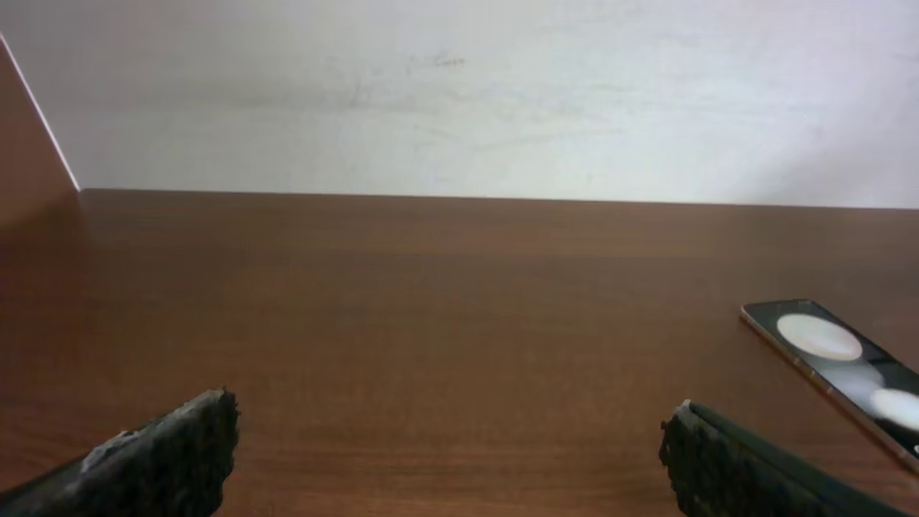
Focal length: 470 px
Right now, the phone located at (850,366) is 38 cm from the gripper tips.
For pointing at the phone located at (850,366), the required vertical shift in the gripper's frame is down.
